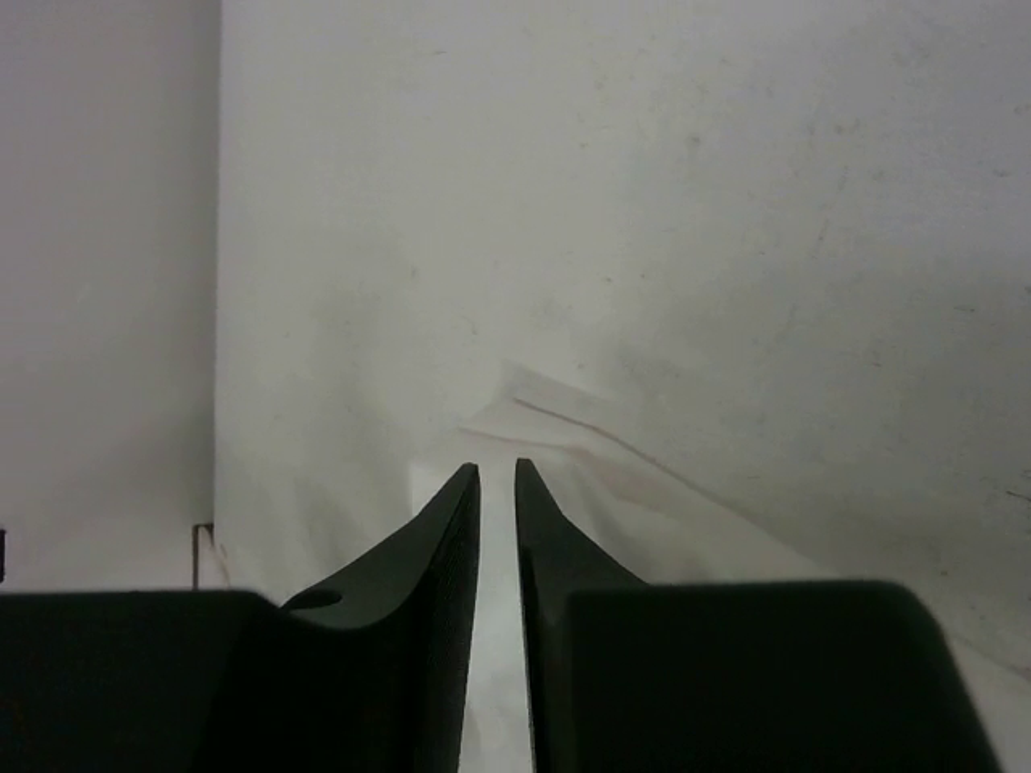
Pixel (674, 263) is 0 mm above the work surface.
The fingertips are 43 mm off the work surface.
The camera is 127 mm above the work surface.
